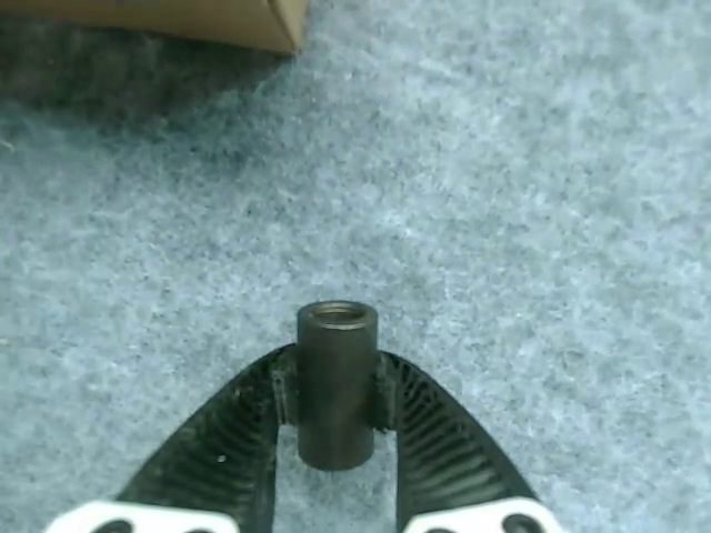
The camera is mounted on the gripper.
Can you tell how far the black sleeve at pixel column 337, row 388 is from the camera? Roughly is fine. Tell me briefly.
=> The camera is 0.11 metres from the black sleeve at pixel column 337, row 388.
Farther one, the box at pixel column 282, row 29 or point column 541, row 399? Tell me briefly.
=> Farther: point column 541, row 399
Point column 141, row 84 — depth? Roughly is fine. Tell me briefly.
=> 0.13 metres.
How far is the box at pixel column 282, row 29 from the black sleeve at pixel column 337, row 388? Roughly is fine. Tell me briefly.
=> About 0.08 metres.
